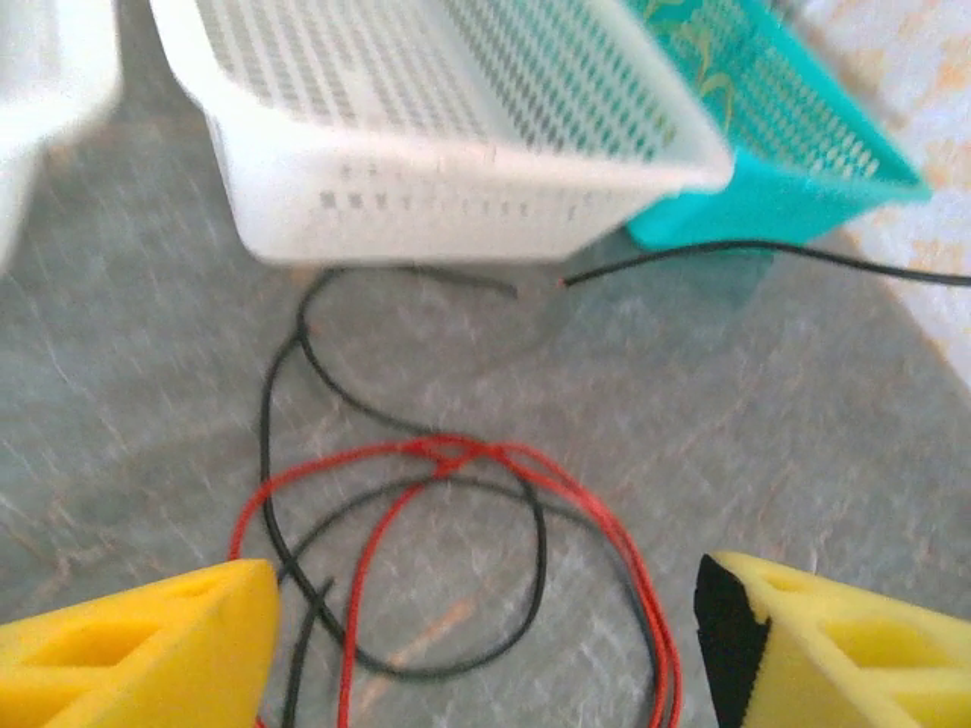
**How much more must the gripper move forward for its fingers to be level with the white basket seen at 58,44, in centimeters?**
~10.5cm

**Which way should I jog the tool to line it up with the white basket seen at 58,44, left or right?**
left

